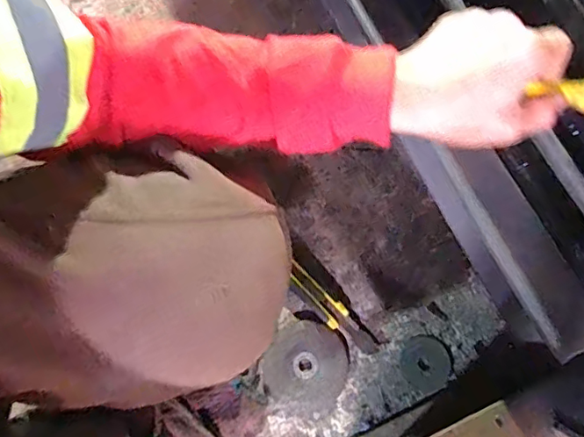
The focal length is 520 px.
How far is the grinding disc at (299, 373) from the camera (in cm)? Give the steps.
Edges: (306, 319), (306, 415)
Real span ≈ 11.1 cm
Span in the image = 415 - 319 = 96 px
Depth = focal length × real span / span in the image = 520 × 11.1 / 96 = 60.1 cm
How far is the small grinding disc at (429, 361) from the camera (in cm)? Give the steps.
Edges: (426, 335), (426, 395)
Real span ≈ 7.1 cm
Span in the image = 395 - 335 = 60 px
Depth = focal length × real span / span in the image = 520 × 7.1 / 60 = 61.5 cm
